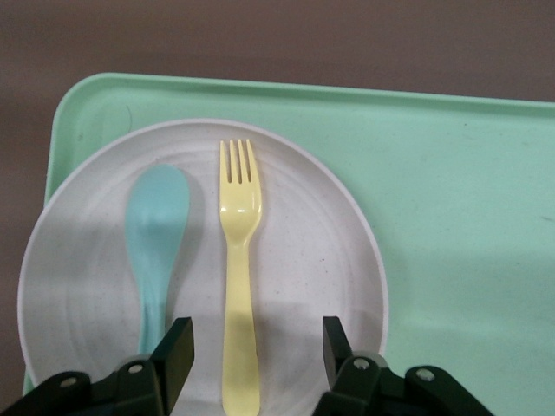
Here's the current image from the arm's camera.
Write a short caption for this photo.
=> A robot gripper hovers near a plate set with two pastel utensils.
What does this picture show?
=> A light-coloured round plate with a blue spoon and a yellow fork on it sits on a pale green tray, with two black gripper fingers at the bottom edge.
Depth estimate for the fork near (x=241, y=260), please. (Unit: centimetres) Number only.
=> 19.0
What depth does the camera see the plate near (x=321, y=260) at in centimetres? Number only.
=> 19.3
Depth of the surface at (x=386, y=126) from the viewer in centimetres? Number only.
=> 19.8
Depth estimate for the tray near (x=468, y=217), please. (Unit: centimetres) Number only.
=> 19.3
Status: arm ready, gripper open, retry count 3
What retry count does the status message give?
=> The retry count is 3.
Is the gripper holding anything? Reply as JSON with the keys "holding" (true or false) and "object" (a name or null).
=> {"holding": false, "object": null}
